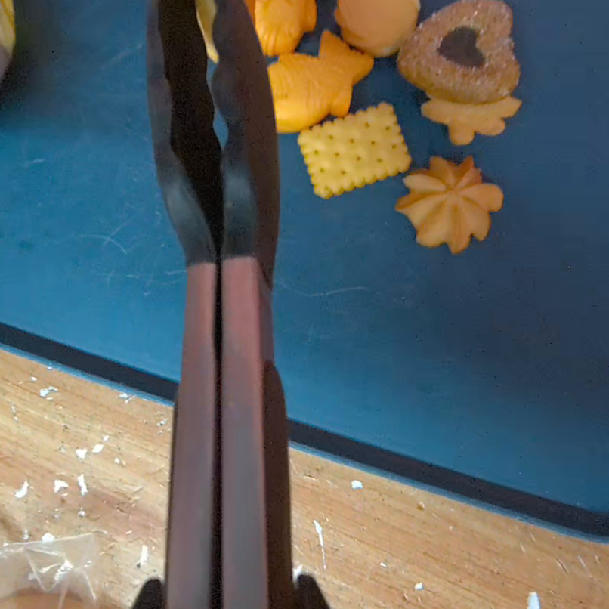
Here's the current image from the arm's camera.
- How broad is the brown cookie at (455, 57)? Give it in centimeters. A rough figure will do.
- Maybe 5cm.
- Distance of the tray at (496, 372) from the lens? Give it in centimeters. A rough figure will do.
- It's roughly 23cm from the lens.
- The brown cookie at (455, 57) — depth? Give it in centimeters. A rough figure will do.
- Close to 23cm.
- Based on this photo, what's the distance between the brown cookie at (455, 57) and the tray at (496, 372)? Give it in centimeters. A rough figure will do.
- ~13cm
